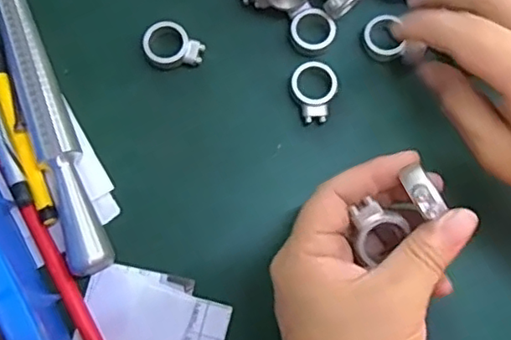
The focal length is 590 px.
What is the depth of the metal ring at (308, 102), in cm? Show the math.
Opposite edges: (311, 61), (311, 123)
Actual size ≈ 3.5 cm
Apparent size = 123 − 61 = 62 px
Depth = focal length × actual size / apparent size = 590 × 3.5 / 62 = 33.3 cm
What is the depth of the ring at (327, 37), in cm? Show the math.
Opposite edges: (289, 30), (337, 30)
Actual size ≈ 2.8 cm
Apparent size = 337 − 289 = 48 px
Depth = focal length × actual size / apparent size = 590 × 2.8 / 48 = 34.4 cm
